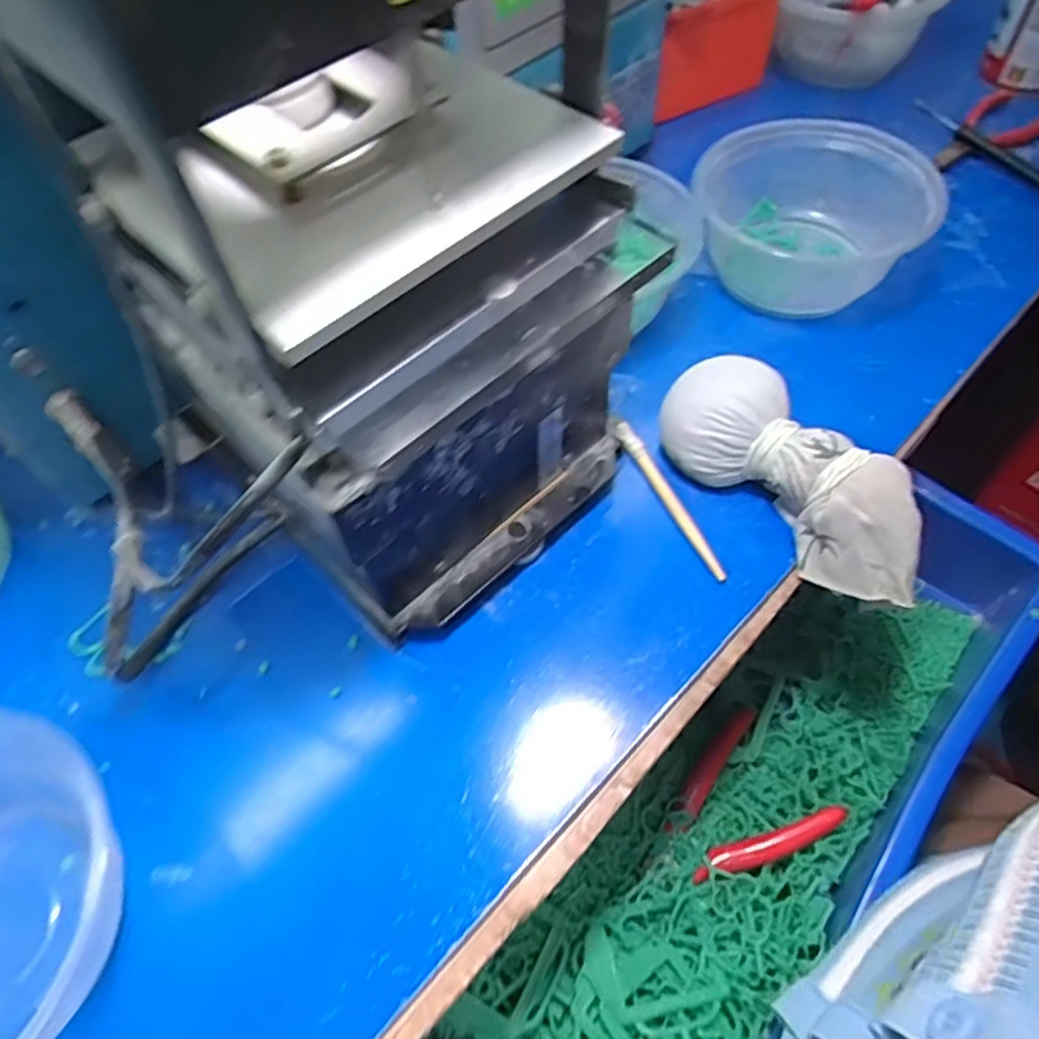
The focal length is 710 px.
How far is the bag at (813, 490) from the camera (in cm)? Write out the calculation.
Edge pixels: (667, 390), (916, 573)
Real span: about 14.9 cm
Span in pixels = sqrt((916 - 667)^2 + (573 - 390)^2) = 309 px
Distance from the camera = focal length * real span / span in pixels = 710 * 14.9 / 309 = 34.2 cm
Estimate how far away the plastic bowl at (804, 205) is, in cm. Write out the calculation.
Edge pixels: (693, 194), (948, 195)
Real span: about 15.9 cm
Span in pixels = sqrt((948 - 693)^2 + (195 - 194)^2) = 255 px
Distance from the camera = focal length * real span / span in pixels = 710 * 15.9 / 255 = 44.3 cm
